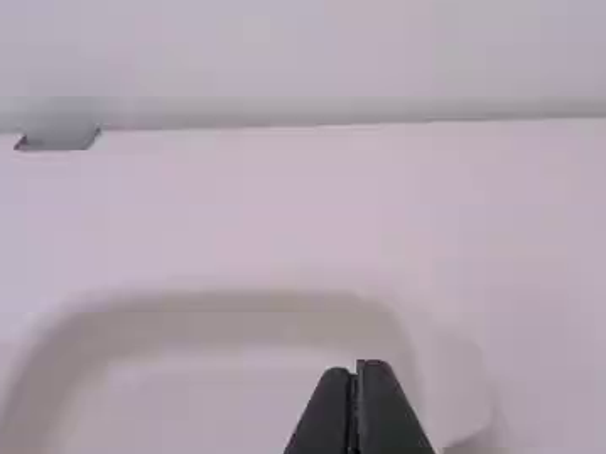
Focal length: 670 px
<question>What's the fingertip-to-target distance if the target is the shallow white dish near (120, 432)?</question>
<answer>10.4 inches.</answer>
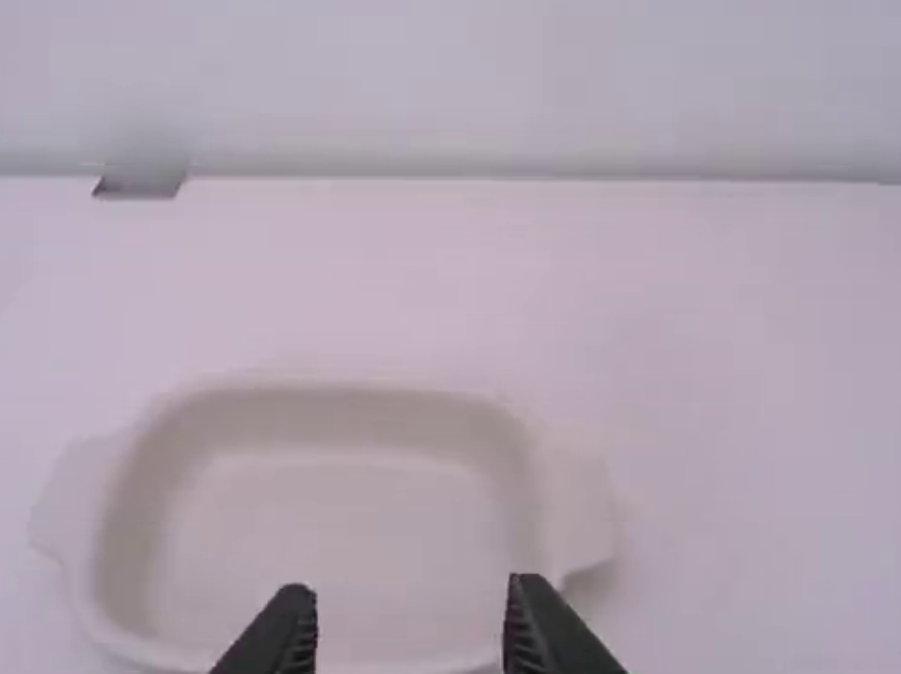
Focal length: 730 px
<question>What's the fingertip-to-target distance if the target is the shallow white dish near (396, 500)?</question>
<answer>10.1 inches.</answer>
